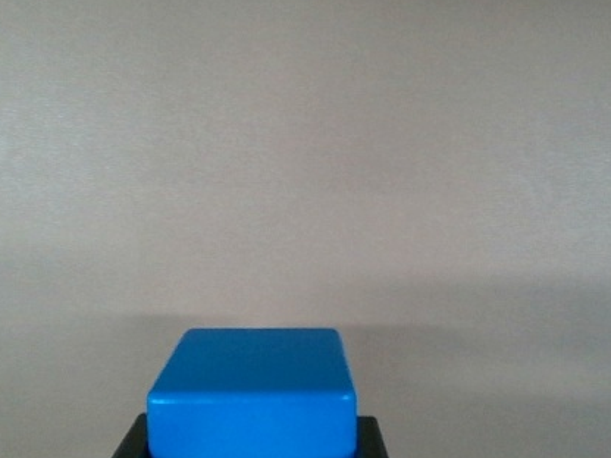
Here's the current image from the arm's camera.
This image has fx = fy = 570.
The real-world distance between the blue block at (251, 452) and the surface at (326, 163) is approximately 14.9 centimeters.
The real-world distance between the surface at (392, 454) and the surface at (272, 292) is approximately 9.1 centimeters.
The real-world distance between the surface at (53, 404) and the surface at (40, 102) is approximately 13.7 centimeters.
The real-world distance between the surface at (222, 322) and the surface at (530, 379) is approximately 14.1 centimeters.
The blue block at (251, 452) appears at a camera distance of 12.9 centimeters.
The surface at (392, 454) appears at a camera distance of 25.4 centimeters.
